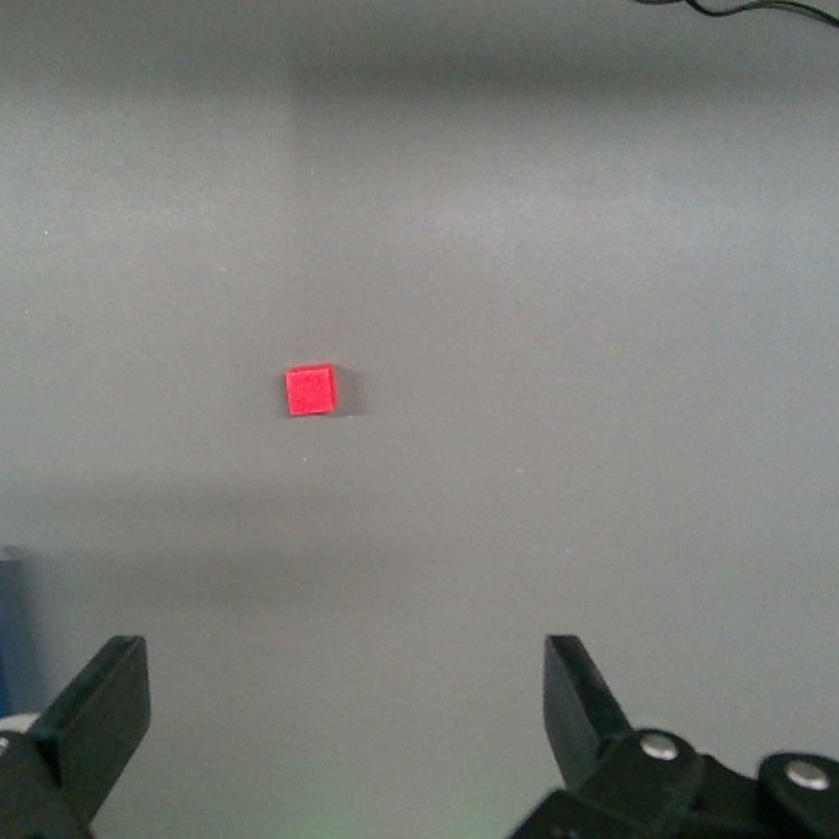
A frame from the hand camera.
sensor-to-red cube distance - 55.7 cm
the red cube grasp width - 3.9 cm
